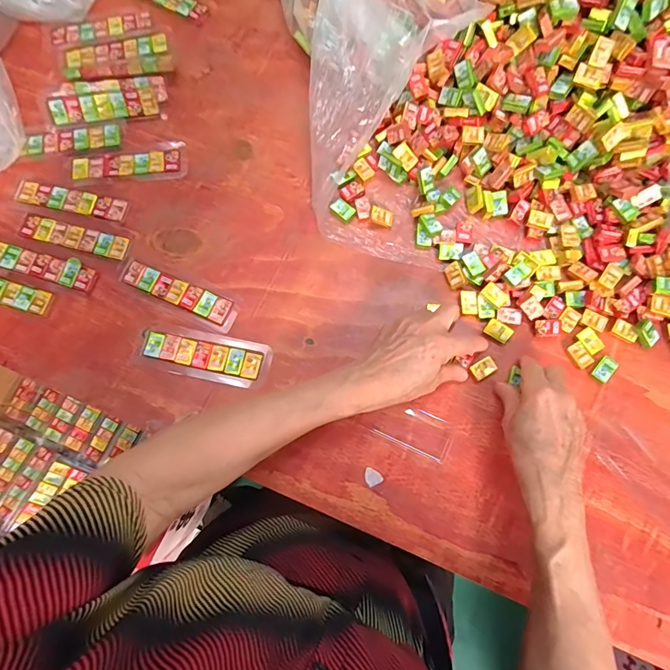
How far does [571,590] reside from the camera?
0.276 m

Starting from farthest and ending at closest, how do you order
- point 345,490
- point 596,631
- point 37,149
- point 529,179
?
point 37,149 > point 529,179 > point 345,490 > point 596,631

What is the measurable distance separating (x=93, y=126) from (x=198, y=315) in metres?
0.266

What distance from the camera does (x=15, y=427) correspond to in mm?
704

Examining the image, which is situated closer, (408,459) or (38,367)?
(408,459)

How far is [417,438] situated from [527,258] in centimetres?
21.9

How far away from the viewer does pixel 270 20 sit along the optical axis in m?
0.535

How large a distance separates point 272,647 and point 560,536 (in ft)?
0.722

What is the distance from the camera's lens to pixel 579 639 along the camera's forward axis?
26.4 cm

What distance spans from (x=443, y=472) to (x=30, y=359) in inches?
17.19

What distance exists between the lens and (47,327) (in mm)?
442

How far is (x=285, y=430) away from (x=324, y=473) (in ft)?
0.284

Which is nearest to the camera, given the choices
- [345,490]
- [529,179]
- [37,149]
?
[345,490]

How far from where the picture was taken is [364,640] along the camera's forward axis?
288 mm

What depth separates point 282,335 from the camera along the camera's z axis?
0.425 m

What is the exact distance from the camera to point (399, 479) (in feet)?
1.244

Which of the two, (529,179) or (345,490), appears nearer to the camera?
(345,490)

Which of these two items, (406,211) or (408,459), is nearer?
(408,459)

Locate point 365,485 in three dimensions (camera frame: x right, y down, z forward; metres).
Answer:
(0.030, 0.147, 0.380)

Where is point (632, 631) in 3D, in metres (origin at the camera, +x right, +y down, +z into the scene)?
(0.266, 0.265, 0.329)

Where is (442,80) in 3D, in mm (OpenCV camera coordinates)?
(116, -270, 443)

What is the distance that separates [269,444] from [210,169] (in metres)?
0.329

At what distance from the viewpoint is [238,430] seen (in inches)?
12.66
